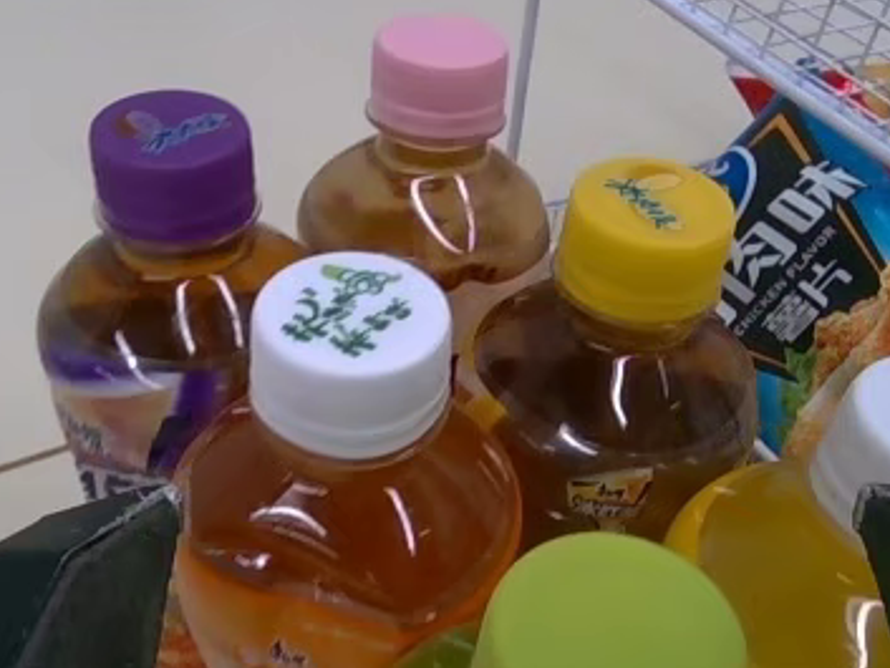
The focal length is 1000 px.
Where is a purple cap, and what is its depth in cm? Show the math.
Location: (172, 149)
Edges: (95, 175), (250, 161)
Size in pixels = √((250 − 95)² + (175 − 161)²) = 156 px
True size ≈ 2.7 cm
Distance = focal length × true size / size in pixels = 1000 × 2.7 / 156 = 17.3 cm
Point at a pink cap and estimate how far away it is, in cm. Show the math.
Location: (437, 61)
Edges: (371, 73), (504, 81)
Size in pixels = √((504 − 371)² + (81 − 73)²) = 133 px
True size ≈ 2.8 cm
Distance = focal length × true size / size in pixels = 1000 × 2.8 / 133 = 21.1 cm
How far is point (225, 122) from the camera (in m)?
0.182
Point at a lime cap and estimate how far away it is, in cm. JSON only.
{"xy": [611, 659], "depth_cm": 10.1}
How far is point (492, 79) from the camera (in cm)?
20.8
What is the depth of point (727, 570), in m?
0.156
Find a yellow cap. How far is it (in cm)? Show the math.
Location: (649, 225)
Edges: (563, 224), (724, 257)
Size in pixels = √((724 − 563)² + (257 − 224)²) = 164 px
True size ≈ 2.8 cm
Distance = focal length × true size / size in pixels = 1000 × 2.8 / 164 = 17.1 cm
